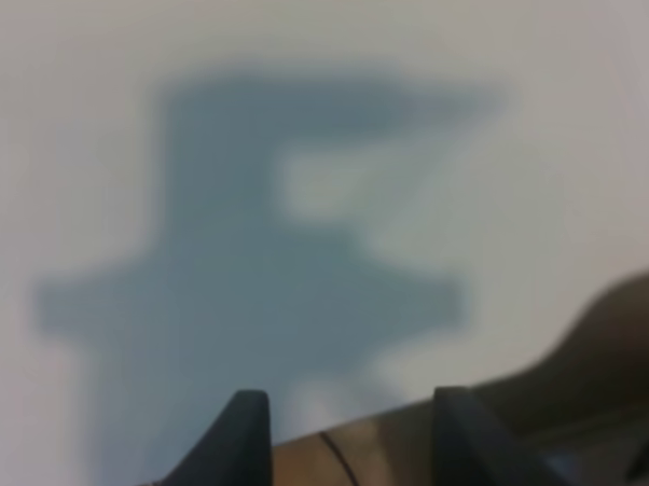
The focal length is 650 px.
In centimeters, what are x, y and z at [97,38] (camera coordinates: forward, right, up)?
(30.9, -10.5, 9.5)

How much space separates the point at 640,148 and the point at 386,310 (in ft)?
0.443

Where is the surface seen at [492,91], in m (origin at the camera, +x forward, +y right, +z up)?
(0.296, 0.076, 0.069)

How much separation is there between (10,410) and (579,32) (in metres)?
0.311

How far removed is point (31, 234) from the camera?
306 millimetres

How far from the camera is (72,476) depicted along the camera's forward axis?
30.4 cm

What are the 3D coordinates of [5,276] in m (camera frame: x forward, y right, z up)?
(0.306, -0.146, -0.015)

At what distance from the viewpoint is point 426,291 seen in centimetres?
29.7

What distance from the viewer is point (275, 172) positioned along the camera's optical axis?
302mm

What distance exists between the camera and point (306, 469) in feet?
0.994

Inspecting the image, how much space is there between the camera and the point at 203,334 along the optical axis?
0.302m

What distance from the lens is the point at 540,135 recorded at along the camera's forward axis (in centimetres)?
29.4

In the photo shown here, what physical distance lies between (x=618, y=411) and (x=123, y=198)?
0.245 m

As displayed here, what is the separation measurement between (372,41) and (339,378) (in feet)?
0.509

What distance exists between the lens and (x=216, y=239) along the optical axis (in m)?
0.301

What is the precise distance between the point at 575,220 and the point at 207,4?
0.195 metres

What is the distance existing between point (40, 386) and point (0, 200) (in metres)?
0.087

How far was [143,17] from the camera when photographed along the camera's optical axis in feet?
1.010
